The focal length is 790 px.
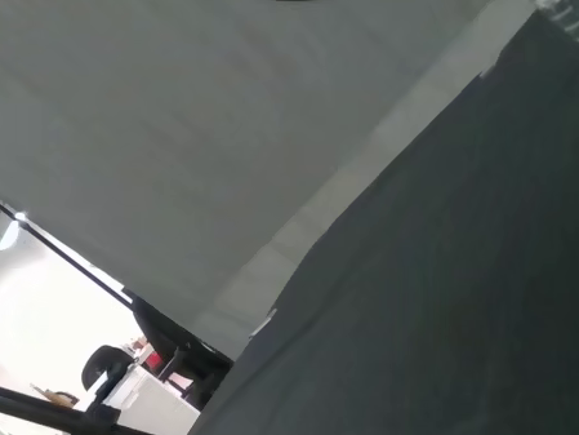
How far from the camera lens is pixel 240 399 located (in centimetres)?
61.3

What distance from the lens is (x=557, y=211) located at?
0.974 ft

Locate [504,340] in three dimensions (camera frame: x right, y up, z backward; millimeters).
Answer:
(70, -40, -253)

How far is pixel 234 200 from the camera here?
204.4 centimetres

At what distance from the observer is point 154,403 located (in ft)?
8.734

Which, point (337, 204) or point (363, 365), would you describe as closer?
point (363, 365)

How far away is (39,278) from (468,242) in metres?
7.578

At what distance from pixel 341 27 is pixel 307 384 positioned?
1323 mm

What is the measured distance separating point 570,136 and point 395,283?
132 mm

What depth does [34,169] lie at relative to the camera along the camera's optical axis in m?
2.154

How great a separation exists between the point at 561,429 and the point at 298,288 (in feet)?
2.007

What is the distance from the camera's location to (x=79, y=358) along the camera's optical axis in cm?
735.7

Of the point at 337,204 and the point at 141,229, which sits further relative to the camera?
the point at 141,229

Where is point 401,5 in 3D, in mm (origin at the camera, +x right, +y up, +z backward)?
(226, 426, -1608)

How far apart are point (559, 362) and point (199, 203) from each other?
74.68 inches

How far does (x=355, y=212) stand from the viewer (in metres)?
0.830

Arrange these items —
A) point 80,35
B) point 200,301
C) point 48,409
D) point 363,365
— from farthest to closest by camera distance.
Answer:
point 200,301 → point 80,35 → point 48,409 → point 363,365

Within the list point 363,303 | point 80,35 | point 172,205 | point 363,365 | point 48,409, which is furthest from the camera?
point 172,205

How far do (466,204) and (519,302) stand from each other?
6.75 inches

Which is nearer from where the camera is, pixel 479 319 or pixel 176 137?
pixel 479 319

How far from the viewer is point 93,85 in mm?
1918

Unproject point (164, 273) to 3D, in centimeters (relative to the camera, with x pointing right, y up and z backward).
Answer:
(-36.4, -16.2, -229.4)

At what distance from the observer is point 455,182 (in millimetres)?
498
